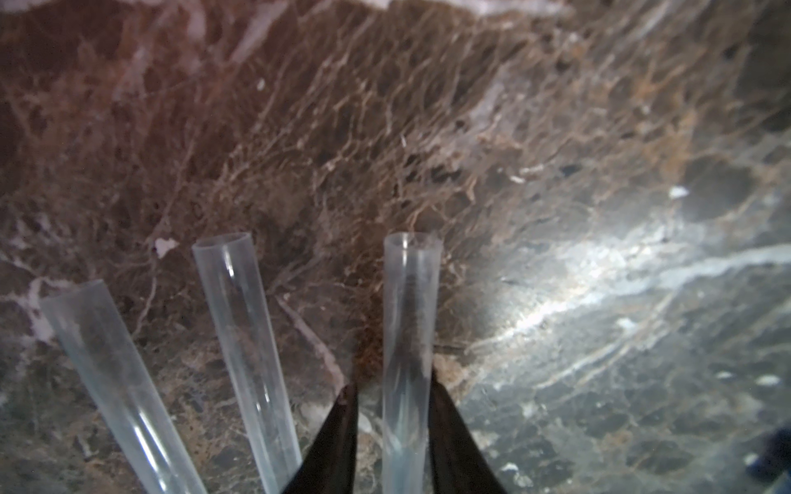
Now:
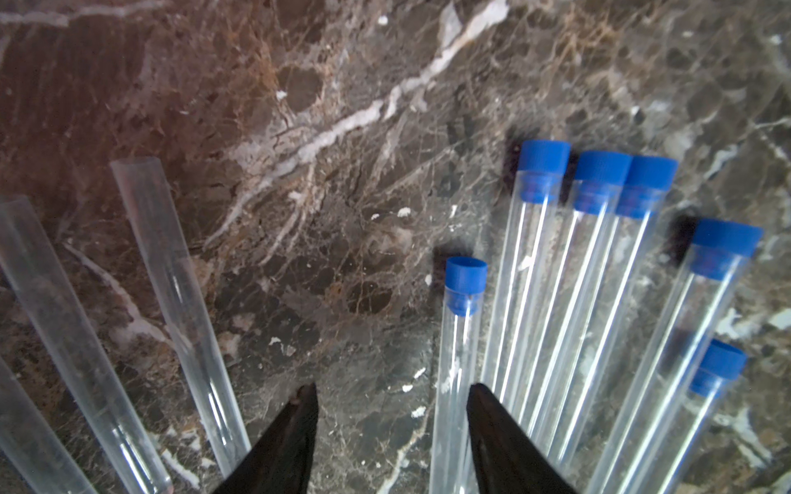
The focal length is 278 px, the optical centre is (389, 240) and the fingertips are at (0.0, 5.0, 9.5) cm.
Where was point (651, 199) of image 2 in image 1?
out of view
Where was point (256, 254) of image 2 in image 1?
[534, 375]
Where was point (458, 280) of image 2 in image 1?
out of view
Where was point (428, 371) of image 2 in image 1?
out of view
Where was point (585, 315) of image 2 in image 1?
out of view
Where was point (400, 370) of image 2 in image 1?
out of view
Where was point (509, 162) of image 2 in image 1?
out of view
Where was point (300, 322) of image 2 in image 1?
[553, 457]
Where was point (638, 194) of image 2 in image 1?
out of view
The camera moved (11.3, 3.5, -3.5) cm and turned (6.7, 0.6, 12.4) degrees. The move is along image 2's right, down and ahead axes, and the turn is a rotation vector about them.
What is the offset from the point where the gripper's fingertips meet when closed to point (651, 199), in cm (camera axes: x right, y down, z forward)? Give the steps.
Same point in image 1: out of view, so can't triangulate
Depth by eye ≈ 9.6 cm
Right of the camera = (x - centre x) * depth / focal length = (651 - 389) * 9.6 / 278 = 9.0 cm
Down from the camera = (y - centre y) * depth / focal length = (199 - 240) * 9.6 / 278 = -1.4 cm
From the fingertips = (right, down, depth) - fingertips = (9.0, -1.4, 9.6) - (0.0, 5.0, 9.5) = (9.0, -6.4, 0.1) cm
If I closed now, would that point be between the fingertips? no
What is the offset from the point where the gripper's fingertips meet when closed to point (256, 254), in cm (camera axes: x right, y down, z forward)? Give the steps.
Same point in image 1: (534, 375)
Lens distortion: small
With the camera's turn undone = (534, 375) rotated by (-6.7, -0.6, -12.4) degrees = (569, 380)
Shift in x = 569 - 256 = 313 px
Pixels from centre = 569 - 389 = 180 px
Depth = (focal length * move right - pixels from centre * move ahead) / shift = (278 * 11.3 - 180 * (-3.5)) / 313 = (3141.4 - (-630)) / 313 = 3771.4 / 313 = 12.0 cm
Right of the camera = (x - centre x) * depth / focal length = (256 - 389) * 12.0 / 278 = -5.7 cm
Down from the camera = (y - centre y) * depth / focal length = (254 - 240) * 12.0 / 278 = 0.6 cm
From the fingertips = (right, down, depth) - fingertips = (-5.7, 0.6, 12.0) - (0.0, 5.0, 9.5) = (-5.7, -4.4, 2.5) cm
If I closed now, would that point be between the fingertips? no
